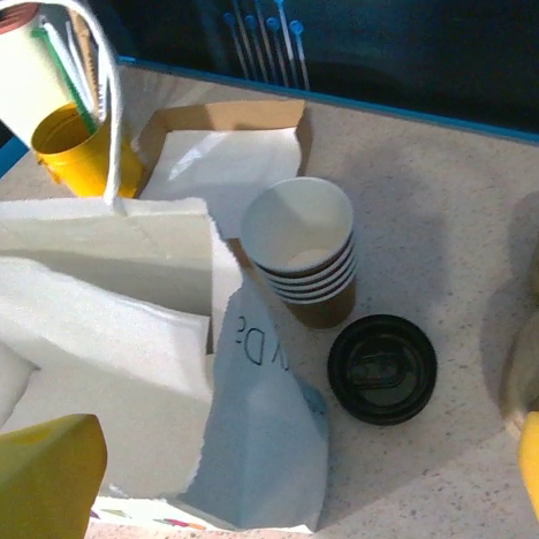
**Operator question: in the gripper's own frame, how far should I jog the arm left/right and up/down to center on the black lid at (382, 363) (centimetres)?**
Go 6.6 cm right and 17.1 cm down.

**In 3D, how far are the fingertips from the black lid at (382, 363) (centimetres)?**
Approximately 30.5 cm.

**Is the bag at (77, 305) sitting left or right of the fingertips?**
The answer is left.

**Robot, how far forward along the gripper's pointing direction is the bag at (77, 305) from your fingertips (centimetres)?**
Roughly 12.2 cm ahead of the tips.

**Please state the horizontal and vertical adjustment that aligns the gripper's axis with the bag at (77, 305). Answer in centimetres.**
The gripper should go 11.4 cm left and 4.2 cm down.

